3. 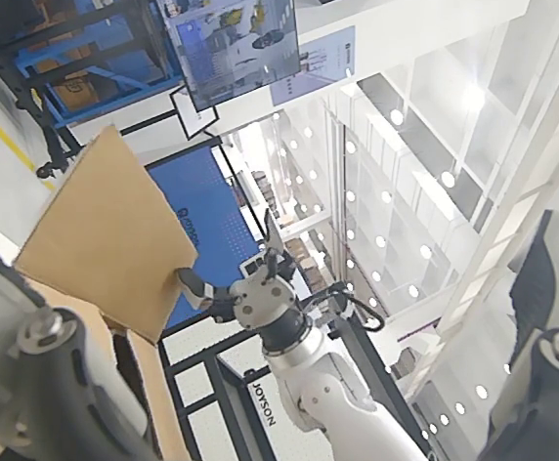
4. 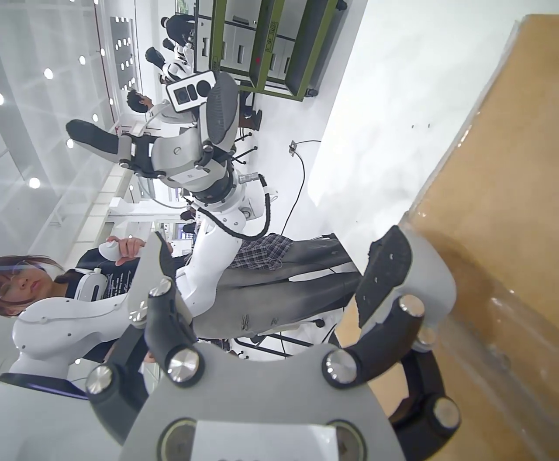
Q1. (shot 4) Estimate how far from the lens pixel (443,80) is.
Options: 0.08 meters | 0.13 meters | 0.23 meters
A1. 0.23 meters

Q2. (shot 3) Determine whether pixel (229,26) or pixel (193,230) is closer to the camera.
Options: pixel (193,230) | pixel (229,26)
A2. pixel (229,26)

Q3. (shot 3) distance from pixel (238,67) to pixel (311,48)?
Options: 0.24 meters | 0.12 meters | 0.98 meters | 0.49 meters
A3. 0.98 meters

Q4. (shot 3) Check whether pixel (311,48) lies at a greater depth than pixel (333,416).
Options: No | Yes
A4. Yes

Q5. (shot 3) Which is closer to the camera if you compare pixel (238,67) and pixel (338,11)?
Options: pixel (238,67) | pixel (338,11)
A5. pixel (238,67)

